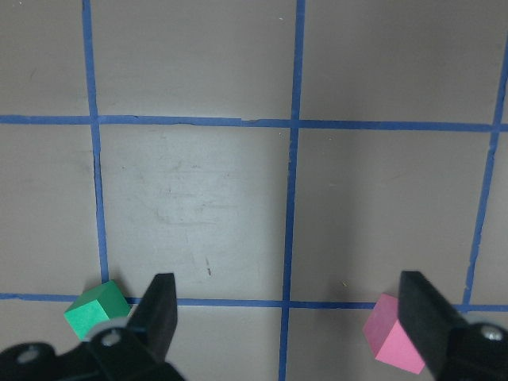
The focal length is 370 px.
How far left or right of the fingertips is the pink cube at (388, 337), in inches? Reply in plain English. I need to move sideways to line up with the pink cube at (388, 337), and the move is 5.3 in right.
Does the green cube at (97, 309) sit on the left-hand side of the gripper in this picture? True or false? true
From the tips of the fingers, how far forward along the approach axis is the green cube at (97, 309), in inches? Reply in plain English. Along where the gripper points, the separation between its tips and the green cube at (97, 309) is 10.1 in.
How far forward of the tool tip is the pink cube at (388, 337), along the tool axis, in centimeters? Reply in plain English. Along the tool axis, the pink cube at (388, 337) sits beyond the tool tip by 24.8 cm.
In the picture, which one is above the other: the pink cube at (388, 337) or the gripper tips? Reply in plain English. In the picture, the gripper tips are above the pink cube at (388, 337).
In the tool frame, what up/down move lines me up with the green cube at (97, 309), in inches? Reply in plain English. The up/down offset of the green cube at (97, 309) from the tool axis, in the gripper frame, is 6.4 in down.
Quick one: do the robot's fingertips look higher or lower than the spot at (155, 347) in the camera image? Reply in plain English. The robot's fingertips are higher in the camera image.
